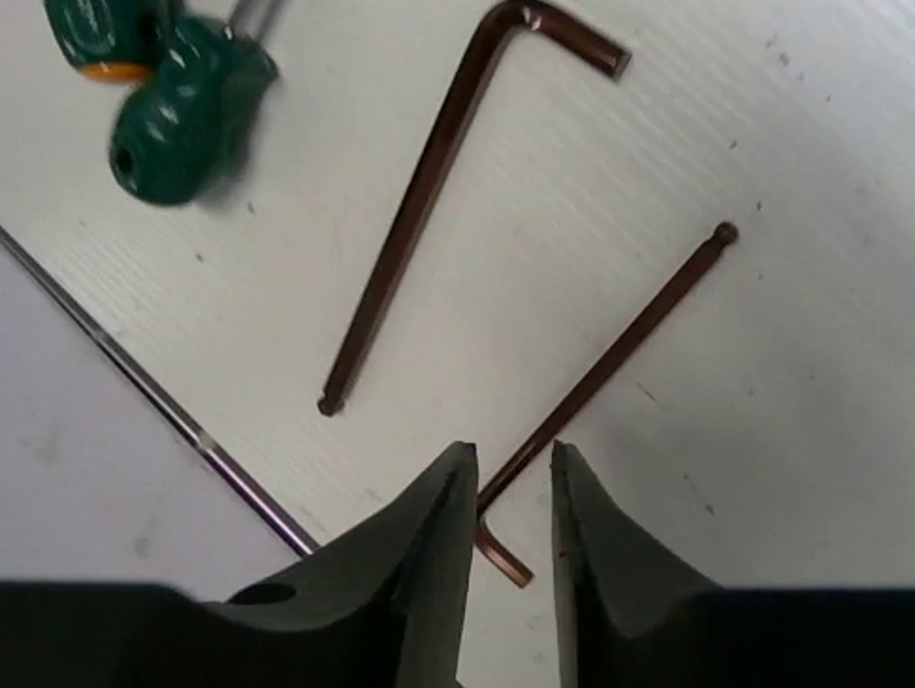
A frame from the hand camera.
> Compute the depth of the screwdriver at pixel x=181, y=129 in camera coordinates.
The camera is 22.2 cm from the screwdriver at pixel x=181, y=129.
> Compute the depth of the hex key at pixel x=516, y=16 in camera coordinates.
The camera is 19.3 cm from the hex key at pixel x=516, y=16.
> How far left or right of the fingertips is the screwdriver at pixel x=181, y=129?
About 10.4 cm to the left.
